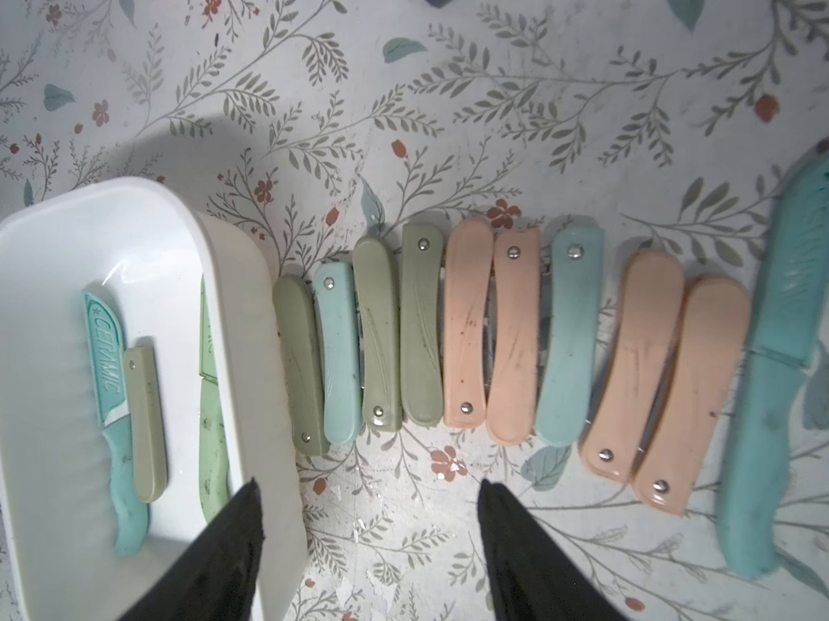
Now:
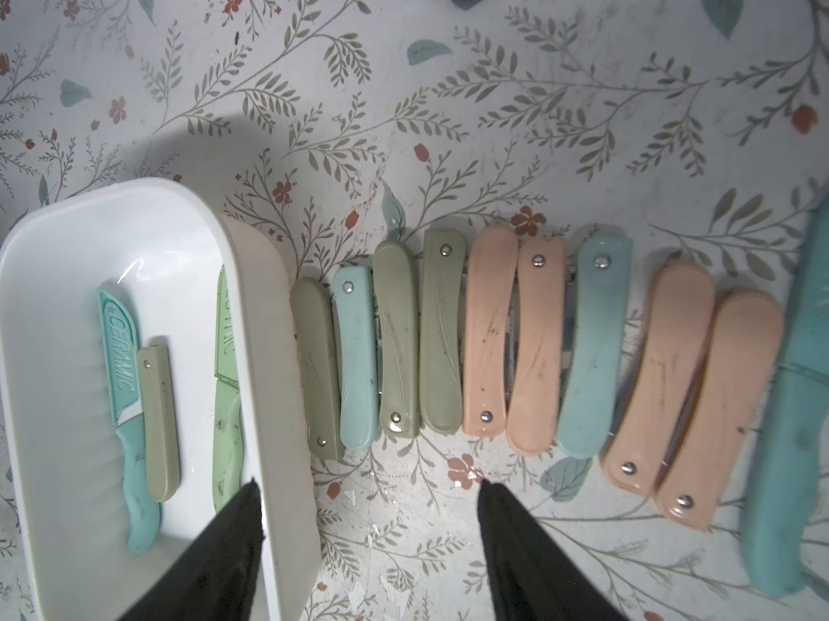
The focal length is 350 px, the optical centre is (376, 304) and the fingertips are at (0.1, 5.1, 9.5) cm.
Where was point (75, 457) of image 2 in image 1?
[62, 459]
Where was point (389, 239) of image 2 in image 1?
[368, 235]
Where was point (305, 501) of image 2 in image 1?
[291, 497]
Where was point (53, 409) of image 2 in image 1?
[38, 412]
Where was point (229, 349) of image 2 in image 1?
[212, 348]
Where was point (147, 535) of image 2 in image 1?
[135, 537]
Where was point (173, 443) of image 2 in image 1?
[160, 443]
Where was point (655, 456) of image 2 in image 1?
[631, 442]
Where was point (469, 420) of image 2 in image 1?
[450, 412]
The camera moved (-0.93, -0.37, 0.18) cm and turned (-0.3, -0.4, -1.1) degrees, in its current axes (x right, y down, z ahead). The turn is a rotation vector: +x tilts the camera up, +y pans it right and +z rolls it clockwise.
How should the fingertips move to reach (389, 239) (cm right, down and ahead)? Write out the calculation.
Match in image 1: (368, 235)
Lens distortion: small
Corrected for the turn = (368, 235) rotated by (0.3, 0.4, 1.1) degrees = (372, 233)
Parallax in x = 372 - 389 = -17 px
Pixels from centre = 372 - 376 = -4 px
Depth = (focal length · move right - pixels from centre · move ahead) / parallax = (350 · (-0.93) - (-4) · 0.18) / (-17) = (-325.5 - (-0.72)) / (-17) = -324.78 / (-17) = 19.1 cm
Right of the camera ≈ 0.7 cm
Down from the camera ≈ -3.3 cm
From the fingertips = (right, down, depth) - fingertips = (0.7, -3.3, 19.1) - (0.1, 5.1, 9.5) = (0.6, -8.4, 9.6) cm
Between the fingers? no
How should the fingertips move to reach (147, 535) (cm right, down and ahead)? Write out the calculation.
Match in image 1: (135, 537)
Lens distortion: small
Corrected for the turn = (135, 537) rotated by (0.3, 0.4, 1.1) degrees = (135, 529)
Parallax in x = 135 - 147 = -12 px
Pixels from centre = 135 - 376 = -241 px
Depth = (focal length · move right - pixels from centre · move ahead) / parallax = (350 · (-0.93) - (-241) · 0.18) / (-12) = (-325.5 - (-43.38)) / (-12) = -282.12 / (-12) = 23.5 cm
Right of the camera ≈ -15.4 cm
Down from the camera ≈ 14.5 cm
From the fingertips = (right, down, depth) - fingertips = (-15.4, 14.5, 23.5) - (0.1, 5.1, 9.5) = (-15.5, 9.4, 14.0) cm
Between the fingers? no
